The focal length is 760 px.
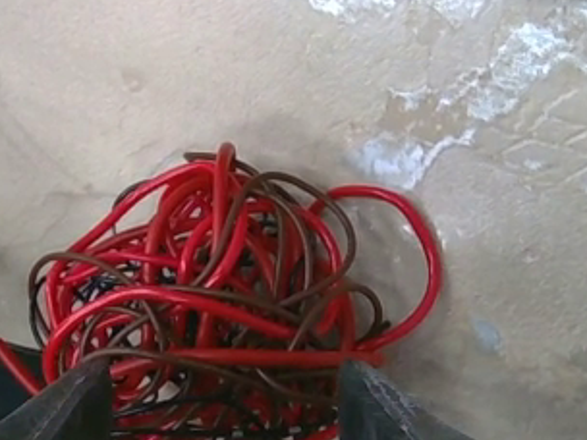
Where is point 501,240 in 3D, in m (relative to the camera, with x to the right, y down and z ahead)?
(0.047, 0.005, 0.179)

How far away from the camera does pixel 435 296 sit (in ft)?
0.610

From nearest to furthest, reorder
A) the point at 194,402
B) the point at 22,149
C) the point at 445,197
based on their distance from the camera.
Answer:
the point at 194,402 → the point at 445,197 → the point at 22,149

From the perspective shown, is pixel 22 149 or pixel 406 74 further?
pixel 22 149

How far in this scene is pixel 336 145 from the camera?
0.198 meters

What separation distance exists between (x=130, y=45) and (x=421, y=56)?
0.300ft

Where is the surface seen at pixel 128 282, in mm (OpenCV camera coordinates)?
(-37, 14, 169)

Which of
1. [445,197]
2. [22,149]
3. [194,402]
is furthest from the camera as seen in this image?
[22,149]

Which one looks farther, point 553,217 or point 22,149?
point 22,149

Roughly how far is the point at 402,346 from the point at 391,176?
0.140ft

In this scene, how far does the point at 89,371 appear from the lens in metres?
0.132

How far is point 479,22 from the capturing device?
178mm

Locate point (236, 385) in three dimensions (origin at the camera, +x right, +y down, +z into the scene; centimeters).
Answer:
(-1.3, 3.7, 16.6)

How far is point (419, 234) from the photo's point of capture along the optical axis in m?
0.187

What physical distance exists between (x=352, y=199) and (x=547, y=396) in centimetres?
6.6

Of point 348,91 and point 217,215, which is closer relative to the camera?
point 217,215

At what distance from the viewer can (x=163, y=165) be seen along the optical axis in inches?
8.95

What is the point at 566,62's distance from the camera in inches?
6.66

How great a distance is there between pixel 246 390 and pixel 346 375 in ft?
0.123

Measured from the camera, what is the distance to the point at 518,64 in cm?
17.4

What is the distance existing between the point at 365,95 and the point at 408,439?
11.0 centimetres

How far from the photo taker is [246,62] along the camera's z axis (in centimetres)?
20.9
